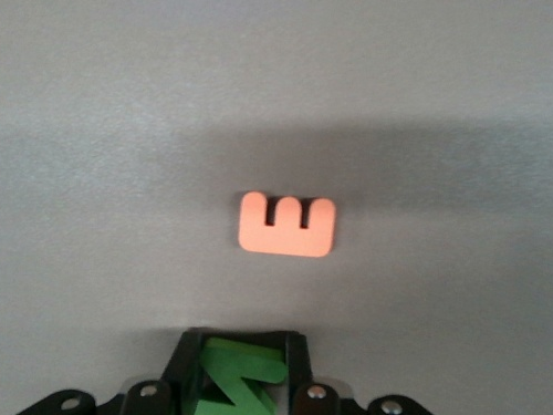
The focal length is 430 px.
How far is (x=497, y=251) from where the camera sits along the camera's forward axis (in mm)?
152

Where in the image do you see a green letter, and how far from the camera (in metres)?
[237,386], 0.148 metres

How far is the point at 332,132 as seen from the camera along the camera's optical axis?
14.8 centimetres

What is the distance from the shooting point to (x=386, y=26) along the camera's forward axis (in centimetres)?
14.4

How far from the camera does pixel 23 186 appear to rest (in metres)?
0.151

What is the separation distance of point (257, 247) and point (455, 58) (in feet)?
0.303

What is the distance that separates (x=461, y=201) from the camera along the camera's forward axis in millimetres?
150

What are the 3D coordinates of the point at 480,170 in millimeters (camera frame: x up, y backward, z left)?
(13, -149, -71)

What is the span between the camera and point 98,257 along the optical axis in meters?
0.154

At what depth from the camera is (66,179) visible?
15.1 cm

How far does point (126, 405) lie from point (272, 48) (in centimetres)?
11.7

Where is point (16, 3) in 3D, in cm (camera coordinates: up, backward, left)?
(6.9, -14.4, 8.9)

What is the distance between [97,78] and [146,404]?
0.106 meters

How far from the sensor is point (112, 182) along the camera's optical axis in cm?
15.1

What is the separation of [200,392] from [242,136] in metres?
0.092
